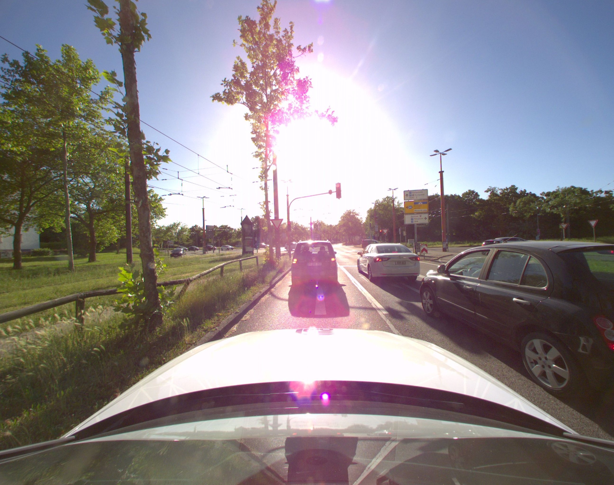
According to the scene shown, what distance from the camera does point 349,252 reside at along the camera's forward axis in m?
35.6

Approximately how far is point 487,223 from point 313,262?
7168cm

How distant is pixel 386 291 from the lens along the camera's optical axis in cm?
693

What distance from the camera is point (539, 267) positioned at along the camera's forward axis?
8.48 ft

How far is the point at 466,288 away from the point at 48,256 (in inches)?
2203

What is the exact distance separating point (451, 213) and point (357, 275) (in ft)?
199

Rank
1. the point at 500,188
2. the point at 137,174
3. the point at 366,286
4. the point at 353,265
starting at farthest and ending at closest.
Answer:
the point at 500,188 > the point at 353,265 > the point at 366,286 > the point at 137,174

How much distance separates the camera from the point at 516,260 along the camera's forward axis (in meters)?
3.17

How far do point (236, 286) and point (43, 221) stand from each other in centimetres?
3881

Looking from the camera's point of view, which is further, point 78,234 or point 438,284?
point 78,234

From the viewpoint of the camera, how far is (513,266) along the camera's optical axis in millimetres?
3154

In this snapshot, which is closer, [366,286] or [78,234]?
[366,286]

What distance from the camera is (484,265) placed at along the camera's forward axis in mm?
3362

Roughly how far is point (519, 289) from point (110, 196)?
34673mm

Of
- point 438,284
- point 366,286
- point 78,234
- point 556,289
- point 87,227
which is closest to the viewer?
point 556,289

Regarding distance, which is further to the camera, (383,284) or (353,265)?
(353,265)

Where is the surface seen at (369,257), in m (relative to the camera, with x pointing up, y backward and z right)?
(-0.62, -9.01, 2.30)

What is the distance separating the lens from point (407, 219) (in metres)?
22.3

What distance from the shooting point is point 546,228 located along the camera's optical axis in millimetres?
55738

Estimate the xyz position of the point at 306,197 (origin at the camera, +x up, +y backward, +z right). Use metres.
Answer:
(3.37, -17.95, -0.40)

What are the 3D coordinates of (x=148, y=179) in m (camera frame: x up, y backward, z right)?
(1.00, -3.79, -2.68)

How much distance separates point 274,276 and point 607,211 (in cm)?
7896

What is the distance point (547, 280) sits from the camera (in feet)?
8.07
